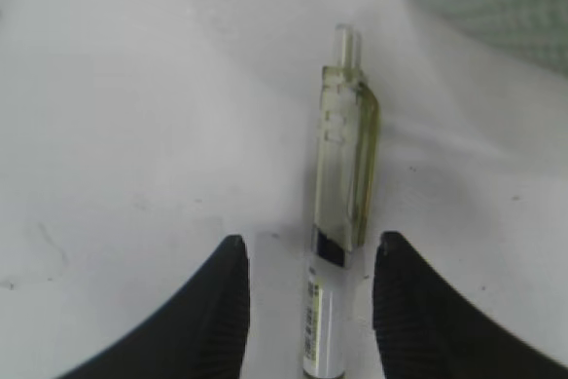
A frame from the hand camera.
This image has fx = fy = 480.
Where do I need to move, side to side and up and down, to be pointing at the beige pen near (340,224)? 0.009 m right, then 0.002 m up
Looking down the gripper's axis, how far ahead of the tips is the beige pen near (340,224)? Approximately 0.007 m
